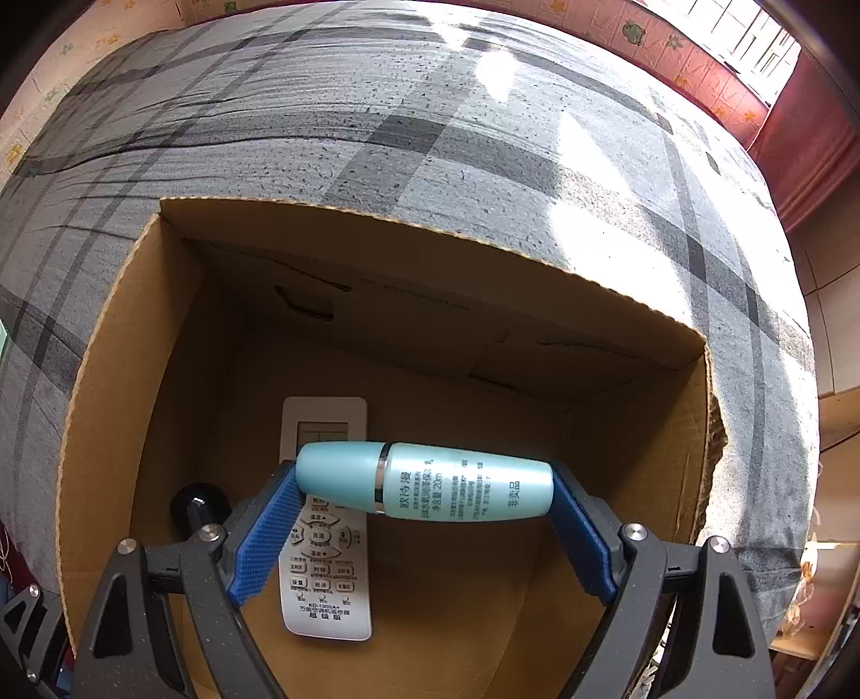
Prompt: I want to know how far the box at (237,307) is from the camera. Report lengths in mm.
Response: 163 mm

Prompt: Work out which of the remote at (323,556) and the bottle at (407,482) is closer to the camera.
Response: the bottle

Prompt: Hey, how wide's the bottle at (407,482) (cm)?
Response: 2.4 cm

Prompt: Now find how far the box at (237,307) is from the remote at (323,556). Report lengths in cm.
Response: 14.0 cm

